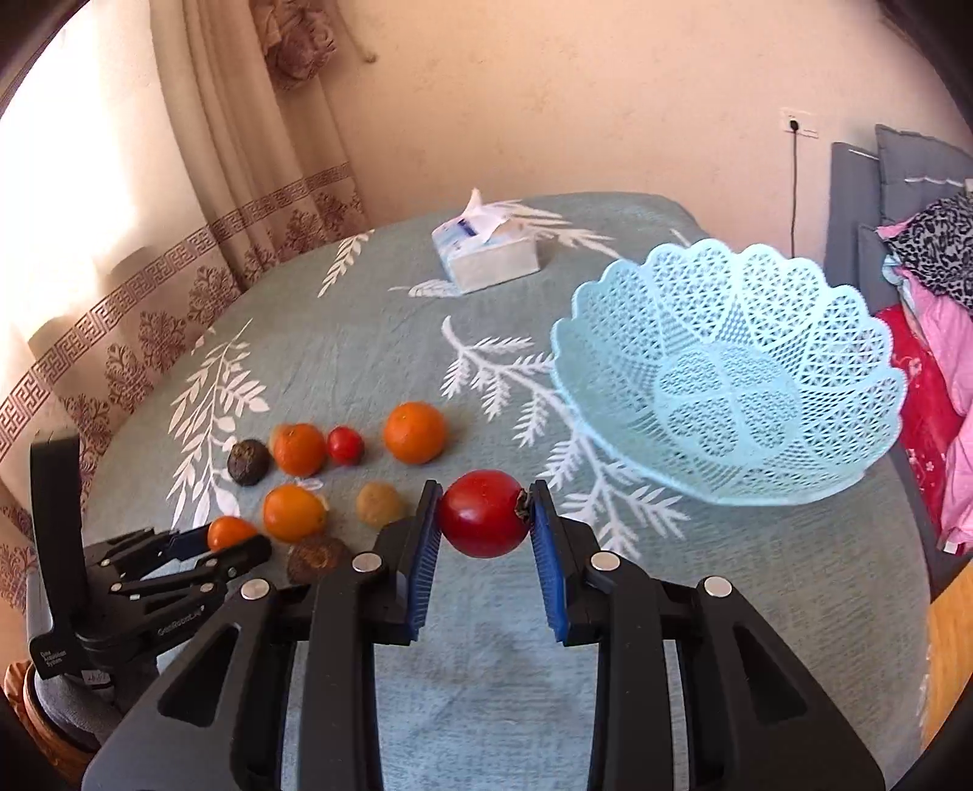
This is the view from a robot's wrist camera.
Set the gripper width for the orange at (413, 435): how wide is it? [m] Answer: 0.039
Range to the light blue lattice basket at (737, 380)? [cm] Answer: 20.2
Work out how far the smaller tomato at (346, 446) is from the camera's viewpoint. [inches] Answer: 9.1
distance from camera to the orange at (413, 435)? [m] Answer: 0.216
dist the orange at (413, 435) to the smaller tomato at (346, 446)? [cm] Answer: 5.2
